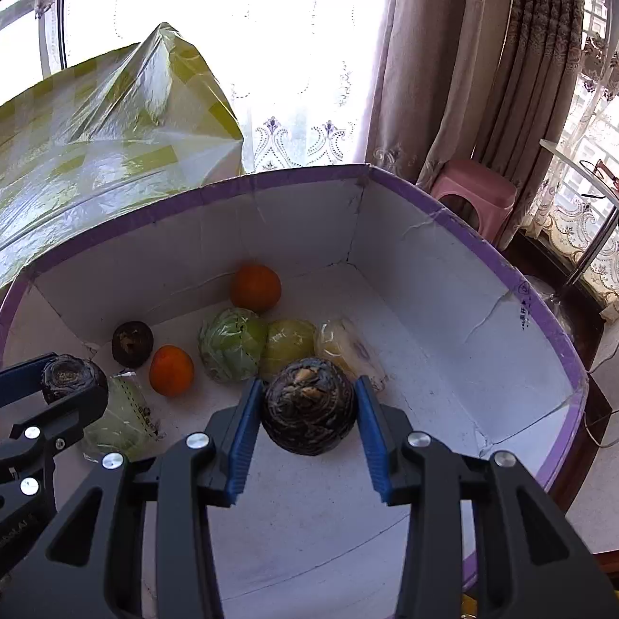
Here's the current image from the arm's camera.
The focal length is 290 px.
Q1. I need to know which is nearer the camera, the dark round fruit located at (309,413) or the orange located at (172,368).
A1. That's the dark round fruit.

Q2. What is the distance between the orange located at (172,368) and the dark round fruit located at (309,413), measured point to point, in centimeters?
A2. 13.1 centimeters or so.

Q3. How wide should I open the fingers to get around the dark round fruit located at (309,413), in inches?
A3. I'd put it at 1.5 inches.

